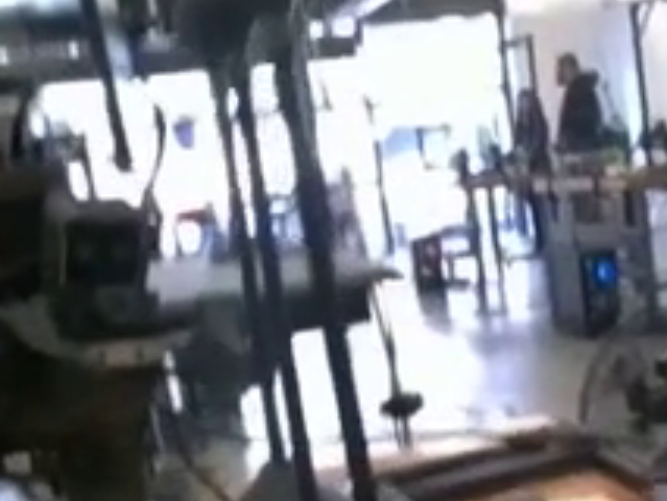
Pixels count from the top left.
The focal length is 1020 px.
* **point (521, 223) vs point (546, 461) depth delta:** 163.9 inches
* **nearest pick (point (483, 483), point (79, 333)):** point (79, 333)
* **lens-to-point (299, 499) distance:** 14.0 inches
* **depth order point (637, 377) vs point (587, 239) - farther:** point (587, 239)
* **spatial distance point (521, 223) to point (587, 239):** 16.1 inches
